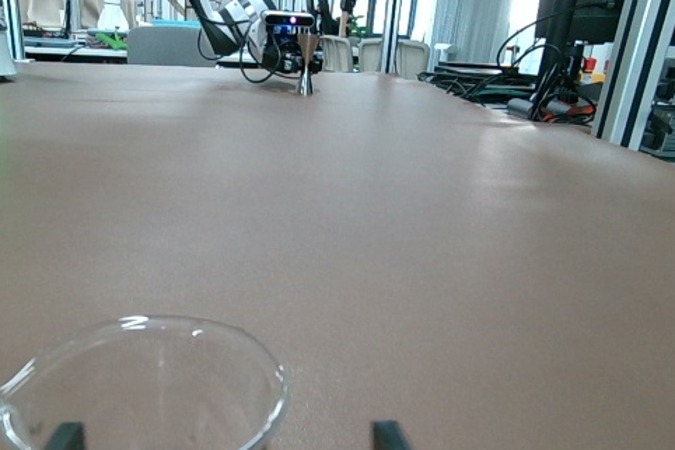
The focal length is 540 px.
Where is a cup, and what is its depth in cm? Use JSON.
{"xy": [175, 398], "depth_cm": 17.5}
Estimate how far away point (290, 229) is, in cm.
34.9
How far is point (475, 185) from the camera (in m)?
0.477
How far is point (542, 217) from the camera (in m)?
0.396
